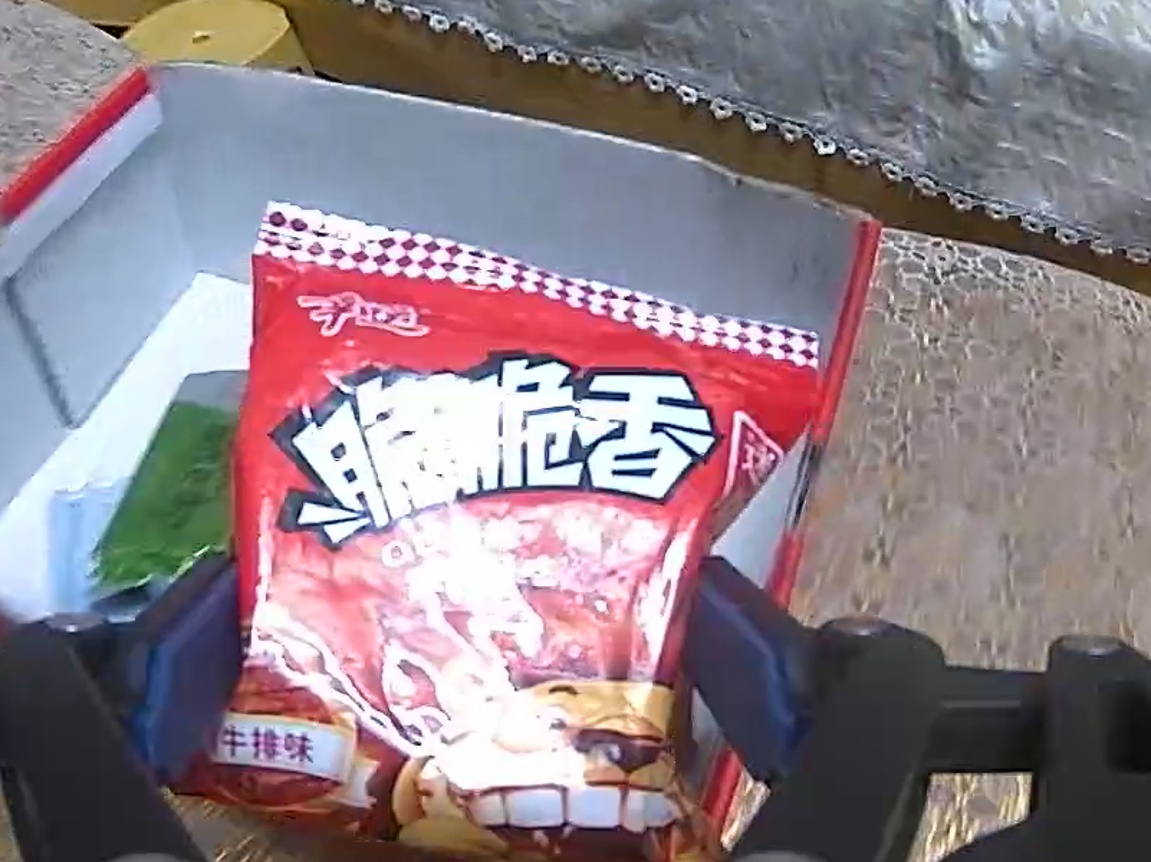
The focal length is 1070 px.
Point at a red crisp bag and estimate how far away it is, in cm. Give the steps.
Location: (487, 473)
Endpoints: (234, 499), (684, 605)
Span in pixels = √((684 - 234)² + (605 - 499)²) = 462 px
True span ≈ 5.7 cm
Distance from the camera = focal length · true span / span in pixels = 1070 · 5.7 / 462 = 13.2 cm
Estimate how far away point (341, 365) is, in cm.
14.0
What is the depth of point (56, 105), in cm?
57.9
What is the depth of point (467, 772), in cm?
11.6
